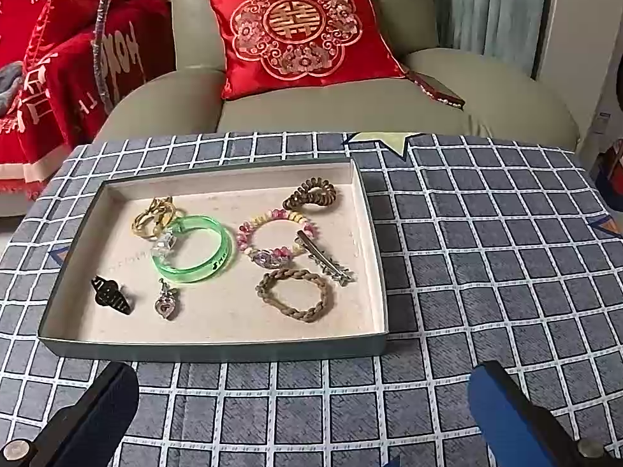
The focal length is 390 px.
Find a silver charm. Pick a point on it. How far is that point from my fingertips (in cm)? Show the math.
Where the fingertips would meet: at (305, 361), depth ≈ 12.9 cm
Silver charm: at (331, 268), depth ≈ 34.5 cm
Forward = object depth − fingertip depth = 34.5 − 12.9 = 21.6 cm
Right of the fingertips ≈ 2.5 cm
Down from the fingertips ≈ -2.3 cm
Total distance = √(forward² + right² + down²) = √(21.6² + 2.5² + (-2.3)²) = 21.9 cm
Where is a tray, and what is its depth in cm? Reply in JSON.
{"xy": [222, 323], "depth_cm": 31.7}
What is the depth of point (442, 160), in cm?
45.2
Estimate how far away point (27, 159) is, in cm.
82.5
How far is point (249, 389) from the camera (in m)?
0.281
